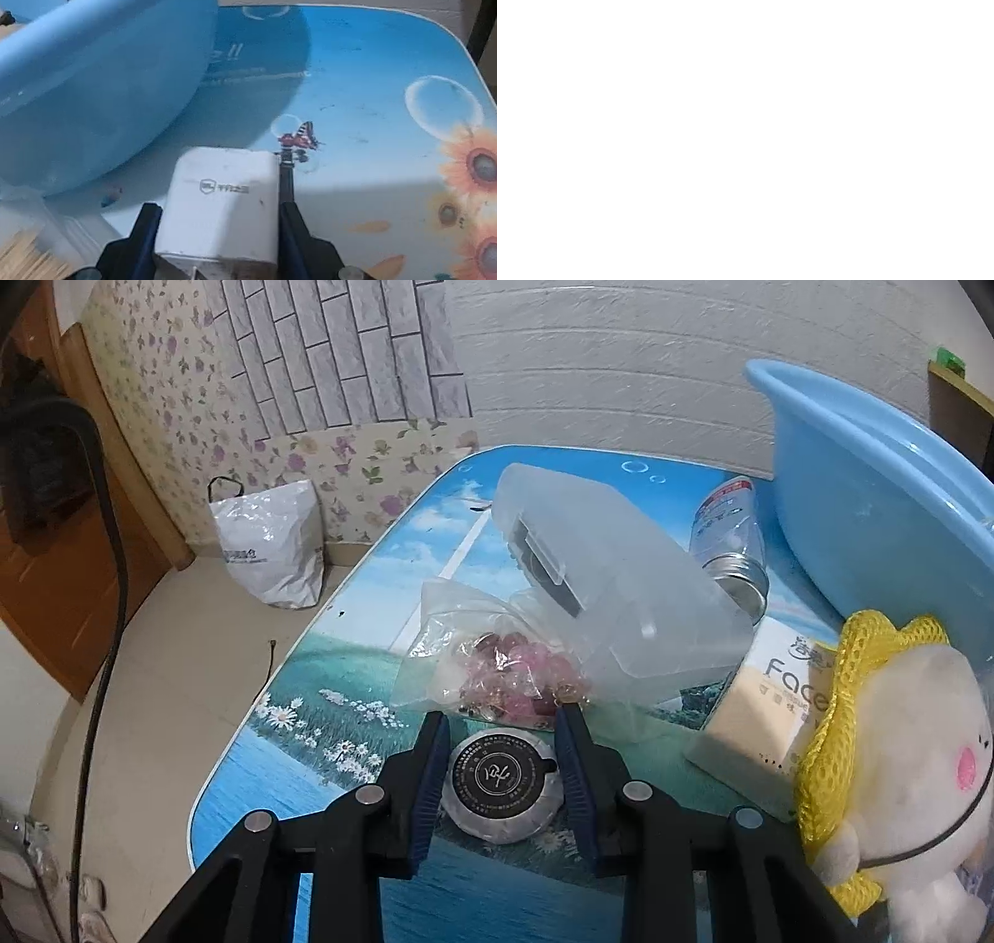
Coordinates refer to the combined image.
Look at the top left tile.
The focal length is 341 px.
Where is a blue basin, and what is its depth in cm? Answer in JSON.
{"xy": [46, 59], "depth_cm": 6.3}
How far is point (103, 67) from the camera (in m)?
0.10
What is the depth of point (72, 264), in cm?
11.6
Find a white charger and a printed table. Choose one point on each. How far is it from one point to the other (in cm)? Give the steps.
White charger: pixel (224, 209), depth ≈ 10.5 cm
Printed table: pixel (379, 104), depth ≈ 16.3 cm
Gap in the image plane ≈ 8.9 cm
Depth gap = 16.3 − 10.5 = 5.8 cm
Distance = √(gap in the image plane² + depth gap²) = √(8.9² + 5.8²) = 10.6 cm
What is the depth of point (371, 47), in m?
0.19
